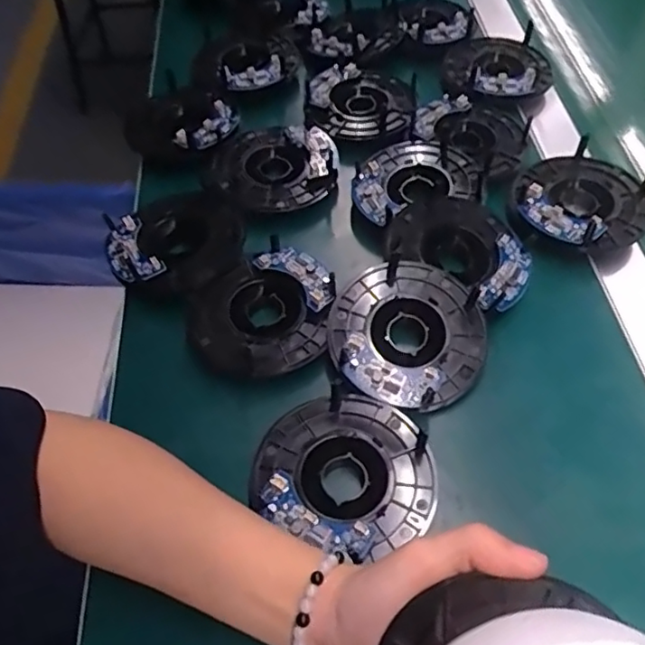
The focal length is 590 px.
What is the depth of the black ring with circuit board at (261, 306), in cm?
39.8
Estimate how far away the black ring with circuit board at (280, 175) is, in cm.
49.1
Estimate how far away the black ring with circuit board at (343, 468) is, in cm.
33.7
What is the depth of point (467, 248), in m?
0.408
